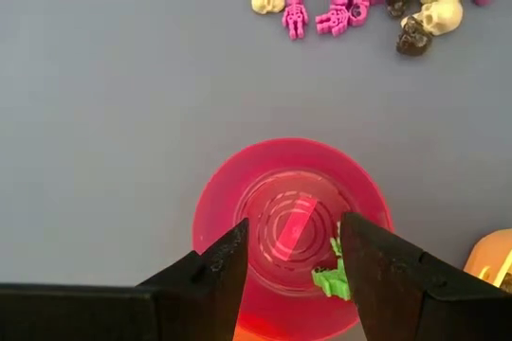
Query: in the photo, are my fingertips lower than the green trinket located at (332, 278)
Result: No
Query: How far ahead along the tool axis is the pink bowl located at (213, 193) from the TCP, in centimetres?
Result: 8.4 centimetres
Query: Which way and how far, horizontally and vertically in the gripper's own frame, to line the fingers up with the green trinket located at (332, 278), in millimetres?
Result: Right by 36 millimetres, down by 71 millimetres
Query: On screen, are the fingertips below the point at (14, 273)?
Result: No
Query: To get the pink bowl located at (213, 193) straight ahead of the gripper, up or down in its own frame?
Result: Down
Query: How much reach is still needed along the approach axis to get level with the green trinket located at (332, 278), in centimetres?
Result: 6.1 centimetres
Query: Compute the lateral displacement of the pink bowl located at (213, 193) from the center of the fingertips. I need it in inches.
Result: Left by 1.5 inches
